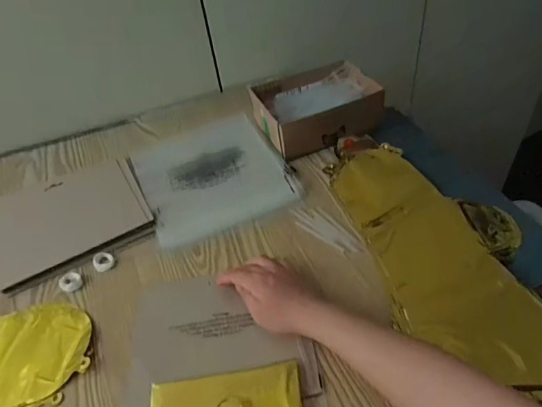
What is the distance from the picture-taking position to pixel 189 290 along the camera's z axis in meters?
0.52

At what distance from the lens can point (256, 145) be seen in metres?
0.69

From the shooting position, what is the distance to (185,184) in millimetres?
646

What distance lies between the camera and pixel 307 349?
448 mm

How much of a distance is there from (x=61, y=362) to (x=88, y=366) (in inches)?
1.34

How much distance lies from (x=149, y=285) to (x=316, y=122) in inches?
13.27

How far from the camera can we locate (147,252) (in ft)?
1.87

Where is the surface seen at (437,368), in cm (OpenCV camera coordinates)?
(12.7, 12.6, 32.2)

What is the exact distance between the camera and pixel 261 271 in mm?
474

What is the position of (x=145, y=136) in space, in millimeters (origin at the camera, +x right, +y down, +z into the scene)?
(-210, -113, 733)

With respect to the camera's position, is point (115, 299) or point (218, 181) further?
point (218, 181)

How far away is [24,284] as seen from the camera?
55.6cm

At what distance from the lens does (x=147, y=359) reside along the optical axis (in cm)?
46.4

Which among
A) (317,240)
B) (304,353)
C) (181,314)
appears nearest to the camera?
(304,353)

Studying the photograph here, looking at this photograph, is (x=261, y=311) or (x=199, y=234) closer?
(x=261, y=311)

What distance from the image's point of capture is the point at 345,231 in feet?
1.83

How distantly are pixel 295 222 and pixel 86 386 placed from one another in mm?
306

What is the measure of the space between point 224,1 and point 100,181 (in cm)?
36.9

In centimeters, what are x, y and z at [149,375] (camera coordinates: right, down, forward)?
(-12.6, 17.8, 45.0)

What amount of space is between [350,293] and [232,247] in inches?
6.54

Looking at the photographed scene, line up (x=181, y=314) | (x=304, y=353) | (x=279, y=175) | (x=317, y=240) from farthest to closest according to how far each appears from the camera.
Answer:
(x=279, y=175) > (x=317, y=240) > (x=181, y=314) > (x=304, y=353)

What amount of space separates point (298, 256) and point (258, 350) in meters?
0.13
